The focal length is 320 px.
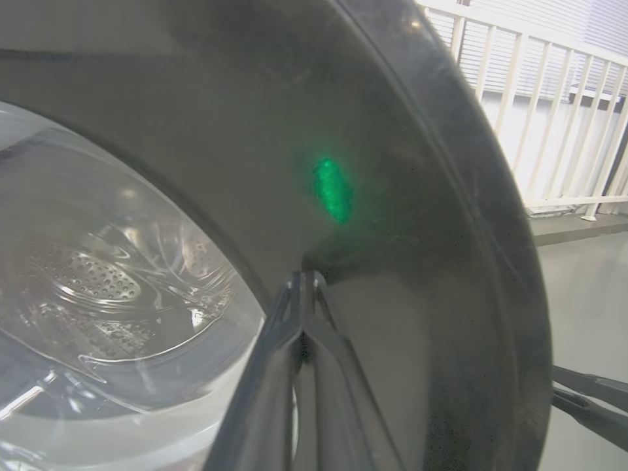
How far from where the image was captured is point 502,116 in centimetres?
140.6

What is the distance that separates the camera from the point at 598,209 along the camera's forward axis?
1916 mm

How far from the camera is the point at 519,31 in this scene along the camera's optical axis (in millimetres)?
1253

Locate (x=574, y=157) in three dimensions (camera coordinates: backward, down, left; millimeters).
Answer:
(-1709, -410, -1378)

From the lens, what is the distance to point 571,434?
0.753 m

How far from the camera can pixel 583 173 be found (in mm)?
1776

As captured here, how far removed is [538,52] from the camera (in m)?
1.367

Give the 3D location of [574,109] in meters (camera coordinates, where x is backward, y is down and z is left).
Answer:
(-1.581, -0.616, -1.271)

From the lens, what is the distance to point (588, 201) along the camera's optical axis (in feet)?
6.028

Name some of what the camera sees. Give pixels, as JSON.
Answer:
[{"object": "glass window", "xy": [46, 262]}]

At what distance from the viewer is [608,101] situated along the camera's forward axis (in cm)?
165.6
